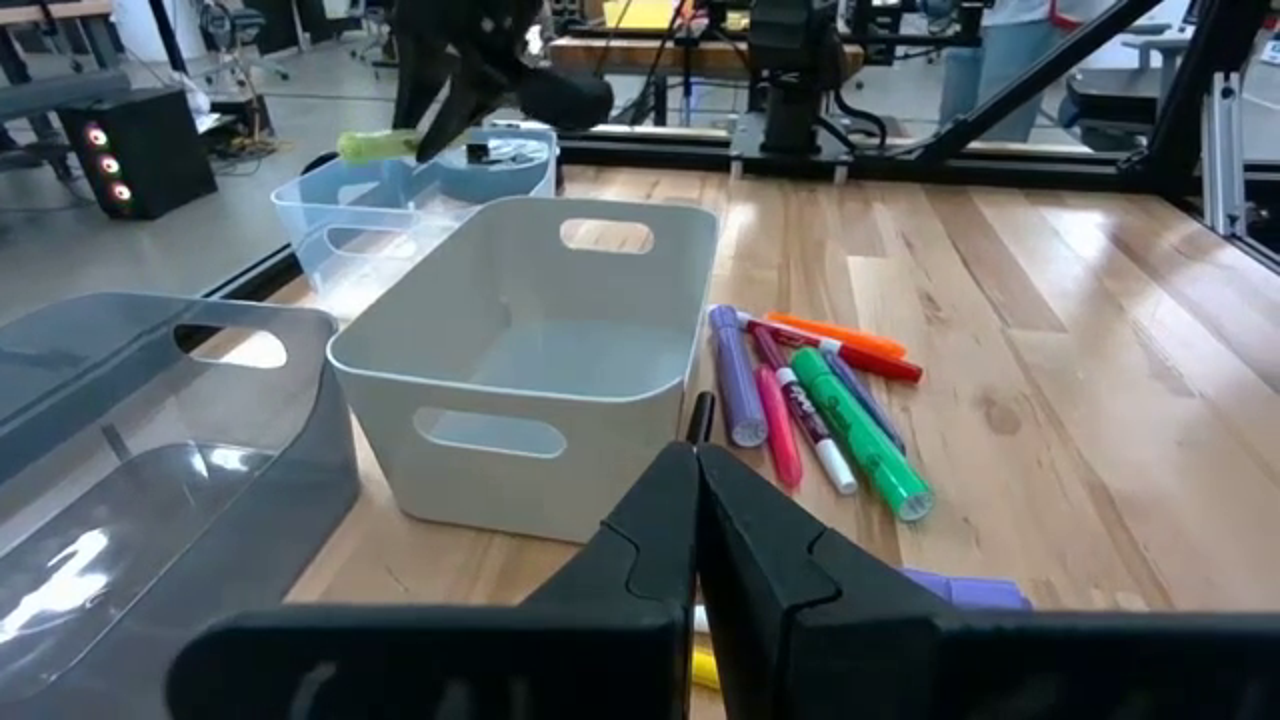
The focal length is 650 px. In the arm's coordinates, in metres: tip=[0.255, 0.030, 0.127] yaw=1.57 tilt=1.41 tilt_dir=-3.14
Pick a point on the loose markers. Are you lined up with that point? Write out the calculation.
Loose markers: pixel (821, 391)
Spot straight below the gripper: below the image
Error right in the image ≈ 0.087 m
Error up in the image ≈ 0.222 m
Image right, in the arm's axes = (cos(yaw), sin(yaw)) = (cos(1.57), sin(1.57)) = (0.001, 1.000)
Image up, in the arm's axes = (-sin(yaw), cos(yaw)) = (-1.000, 0.001)
Move = error right × image right + error up × image up = 0.087 × (0.001, 1.000) + 0.222 × (-1.000, 0.001) = (-0.222, 0.087) m
Target = tip + move = (0.255, 0.030) + (-0.222, 0.087) = (0.033, 0.117) m
Length of the move = √((-0.222)² + 0.087²) = 0.238 m
Lined up (within 0.02 m)? 0.238 ≥ 0.02, so no
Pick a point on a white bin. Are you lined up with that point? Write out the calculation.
White bin: pixel (533, 329)
Spot straight below the gripper: below the image
Error right in the image ≈ -0.088 m
Error up in the image ≈ 0.310 m
Image right, in the arm's axes = (cos(yaw), sin(yaw)) = (cos(1.57), sin(1.57)) = (0.001, 1.000)
Image up, in the arm's axes = (-sin(yaw), cos(yaw)) = (-1.000, 0.001)
Move = error right × image right + error up × image up = -0.088 × (0.001, 1.000) + 0.310 × (-1.000, 0.001) = (-0.310, -0.088) m
Target = tip + move = (0.255, 0.030) + (-0.310, -0.088) = (-0.055, -0.058) m
Length of the move = √((-0.310)² + (-0.088)²) = 0.322 m
Lined up (within 0.02 m)? 0.322 ≥ 0.02, so no
